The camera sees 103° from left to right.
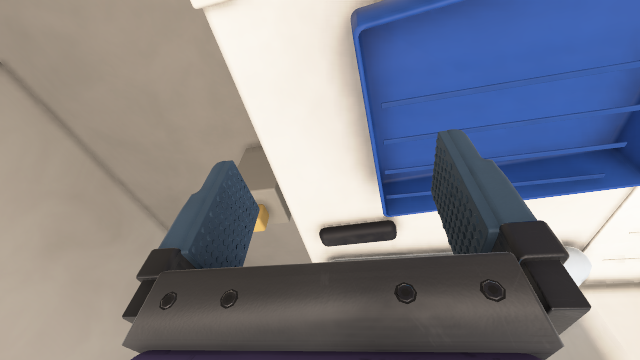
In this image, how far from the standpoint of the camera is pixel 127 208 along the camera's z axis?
169.9cm

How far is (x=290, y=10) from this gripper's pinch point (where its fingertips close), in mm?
250

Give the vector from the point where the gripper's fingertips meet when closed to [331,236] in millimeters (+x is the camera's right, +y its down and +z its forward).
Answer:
(16, 118, 400)

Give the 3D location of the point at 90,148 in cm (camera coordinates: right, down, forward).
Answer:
(-132.1, -18.1, 148.5)

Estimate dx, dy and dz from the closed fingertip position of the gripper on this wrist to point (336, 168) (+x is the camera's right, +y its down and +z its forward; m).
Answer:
(0.021, -0.018, 0.311)

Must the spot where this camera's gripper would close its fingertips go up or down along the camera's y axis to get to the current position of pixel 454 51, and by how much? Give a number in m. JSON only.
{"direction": "up", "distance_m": 0.150}

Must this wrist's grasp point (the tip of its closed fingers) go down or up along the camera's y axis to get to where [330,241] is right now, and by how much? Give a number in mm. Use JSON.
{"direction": "down", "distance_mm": 131}

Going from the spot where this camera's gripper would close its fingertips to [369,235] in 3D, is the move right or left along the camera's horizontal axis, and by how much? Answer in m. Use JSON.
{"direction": "right", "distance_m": 0.092}

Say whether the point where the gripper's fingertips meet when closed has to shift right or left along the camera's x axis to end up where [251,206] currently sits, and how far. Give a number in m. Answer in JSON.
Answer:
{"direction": "left", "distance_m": 0.045}

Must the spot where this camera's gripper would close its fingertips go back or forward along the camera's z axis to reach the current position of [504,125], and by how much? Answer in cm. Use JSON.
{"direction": "forward", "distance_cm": 16.6}

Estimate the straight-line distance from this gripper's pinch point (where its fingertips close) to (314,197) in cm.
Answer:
36.5

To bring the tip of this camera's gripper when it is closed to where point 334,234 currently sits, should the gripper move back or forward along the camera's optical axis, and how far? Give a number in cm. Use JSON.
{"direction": "forward", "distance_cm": 39.8}

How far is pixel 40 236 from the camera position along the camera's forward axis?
1.239 metres

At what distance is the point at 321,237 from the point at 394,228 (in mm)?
149

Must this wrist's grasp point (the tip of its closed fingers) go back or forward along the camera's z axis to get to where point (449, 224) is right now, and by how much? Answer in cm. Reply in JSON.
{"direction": "back", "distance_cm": 2.4}

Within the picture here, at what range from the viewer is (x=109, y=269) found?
1.540 meters

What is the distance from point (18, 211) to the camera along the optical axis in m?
1.172

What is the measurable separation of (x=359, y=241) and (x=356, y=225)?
0.036 meters

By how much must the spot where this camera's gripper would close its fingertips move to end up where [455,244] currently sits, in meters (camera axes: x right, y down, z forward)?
(0.046, 0.027, -0.030)

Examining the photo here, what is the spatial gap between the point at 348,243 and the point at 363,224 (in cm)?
5.5
